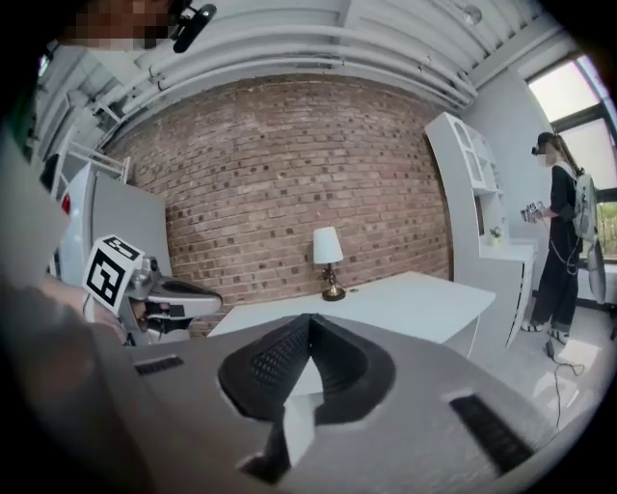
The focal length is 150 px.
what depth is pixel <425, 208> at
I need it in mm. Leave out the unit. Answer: 964
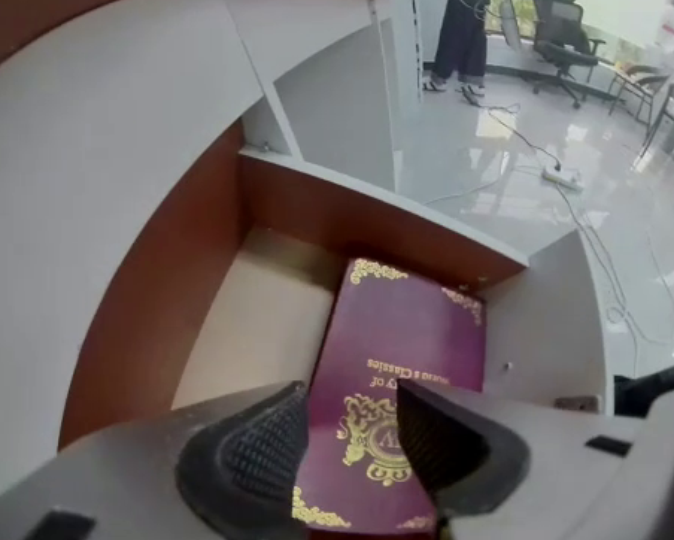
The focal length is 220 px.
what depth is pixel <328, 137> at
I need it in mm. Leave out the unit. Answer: 659
